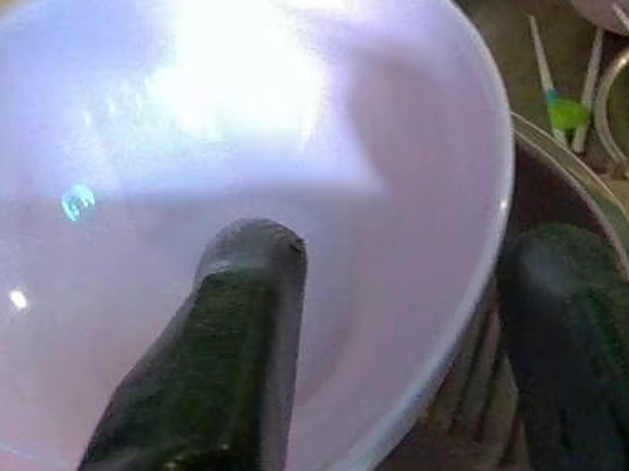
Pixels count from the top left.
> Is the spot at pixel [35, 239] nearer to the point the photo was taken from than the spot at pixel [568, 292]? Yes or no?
No.
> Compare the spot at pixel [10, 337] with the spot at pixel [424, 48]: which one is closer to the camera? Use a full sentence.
Measured from the camera, the closer of the spot at pixel [10, 337] and the spot at pixel [424, 48] is the spot at pixel [424, 48].
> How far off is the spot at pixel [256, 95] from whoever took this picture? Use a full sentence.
From the viewpoint of this photo, the spot at pixel [256, 95] is 165 millimeters away.
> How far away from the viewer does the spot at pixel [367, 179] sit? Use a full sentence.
The spot at pixel [367, 179] has a depth from the camera of 152 millimeters.
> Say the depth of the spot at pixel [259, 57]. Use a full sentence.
From the viewpoint of this photo, the spot at pixel [259, 57] is 162 millimeters away.
